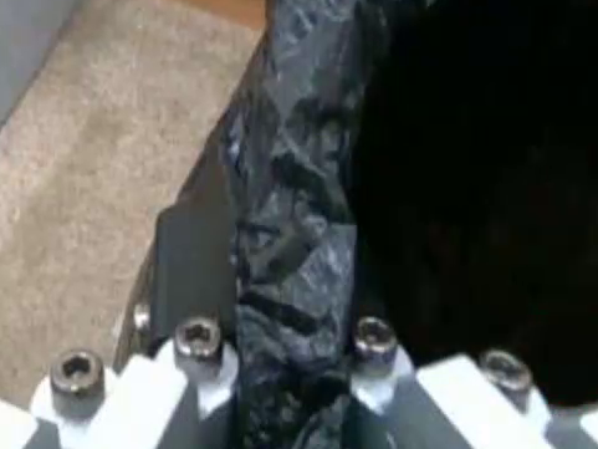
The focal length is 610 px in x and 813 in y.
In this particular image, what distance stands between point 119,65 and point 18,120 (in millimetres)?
141

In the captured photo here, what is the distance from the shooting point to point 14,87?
63.0 centimetres

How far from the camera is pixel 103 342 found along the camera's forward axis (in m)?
0.522

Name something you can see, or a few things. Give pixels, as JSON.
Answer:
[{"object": "black bag liner", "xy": [315, 122]}]

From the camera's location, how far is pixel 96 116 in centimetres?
66.9

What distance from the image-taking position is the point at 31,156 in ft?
2.025

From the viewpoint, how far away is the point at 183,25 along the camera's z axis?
31.15 inches

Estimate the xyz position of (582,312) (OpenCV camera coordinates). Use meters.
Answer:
(0.102, 0.024, 0.244)

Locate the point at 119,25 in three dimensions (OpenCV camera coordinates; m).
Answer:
(-0.236, -0.198, 0.765)

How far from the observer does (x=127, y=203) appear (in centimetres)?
61.2

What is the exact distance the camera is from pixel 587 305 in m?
0.243

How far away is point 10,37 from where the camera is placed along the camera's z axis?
601 millimetres
